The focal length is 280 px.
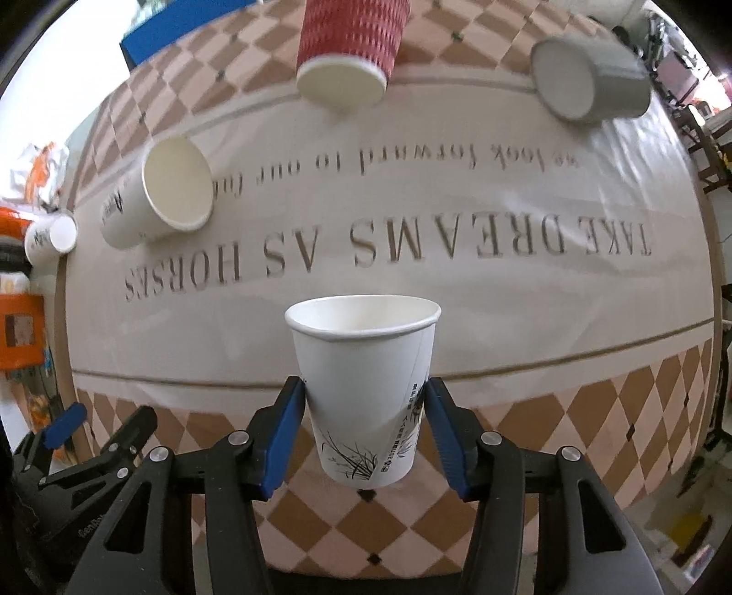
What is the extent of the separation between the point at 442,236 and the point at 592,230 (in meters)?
0.128

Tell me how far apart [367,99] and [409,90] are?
0.043 metres

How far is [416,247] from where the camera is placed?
173mm

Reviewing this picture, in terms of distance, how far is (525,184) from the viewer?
0.164m

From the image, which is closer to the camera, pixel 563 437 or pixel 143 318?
pixel 563 437

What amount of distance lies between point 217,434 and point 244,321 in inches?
3.83

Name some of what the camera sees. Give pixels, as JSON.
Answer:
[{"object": "grey cup", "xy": [590, 83]}]

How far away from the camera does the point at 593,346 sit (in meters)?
0.159

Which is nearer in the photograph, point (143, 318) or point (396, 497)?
point (396, 497)

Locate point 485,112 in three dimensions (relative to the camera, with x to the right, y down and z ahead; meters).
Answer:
(0.096, -0.156, 0.166)

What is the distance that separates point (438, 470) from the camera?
17.1 cm

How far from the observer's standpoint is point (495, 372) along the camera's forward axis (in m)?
0.168

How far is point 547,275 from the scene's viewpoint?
16.3 cm

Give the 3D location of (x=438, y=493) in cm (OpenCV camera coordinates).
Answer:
(5.6, 13.3, 17.1)

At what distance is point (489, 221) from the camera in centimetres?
16.8

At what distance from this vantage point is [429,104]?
0.170 meters

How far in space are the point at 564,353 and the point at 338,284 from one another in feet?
0.544

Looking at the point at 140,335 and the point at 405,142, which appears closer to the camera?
the point at 405,142
